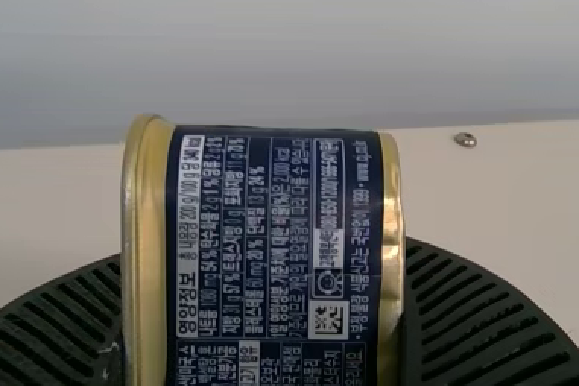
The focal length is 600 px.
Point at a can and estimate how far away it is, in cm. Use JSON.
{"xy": [163, 152], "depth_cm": 9.8}
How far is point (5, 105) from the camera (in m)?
0.297
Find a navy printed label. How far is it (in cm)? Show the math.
Location: (274, 210)
Edge pixels: (169, 357), (374, 357)
Size in the image = 374 - 169 = 205 px
True size ≈ 3.5 cm
Depth = focal length × true size / size in the image = 600 × 3.5 / 205 = 10.2 cm
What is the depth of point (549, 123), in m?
0.410
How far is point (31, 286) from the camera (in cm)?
21.9
